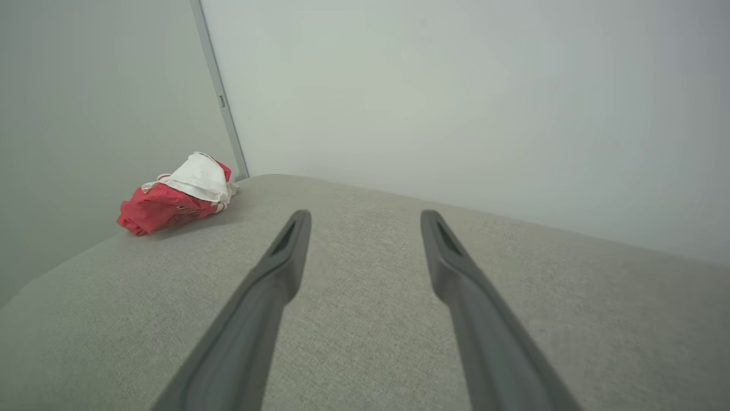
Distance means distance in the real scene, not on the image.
What's the as-the-crow-flies distance from point (87, 138) to point (94, 93)?
4 in

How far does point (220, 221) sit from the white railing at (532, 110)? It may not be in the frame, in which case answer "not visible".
not visible

Guess how far the garment is from the lens. It may not be in the frame, in which case answer "not visible".
16 in

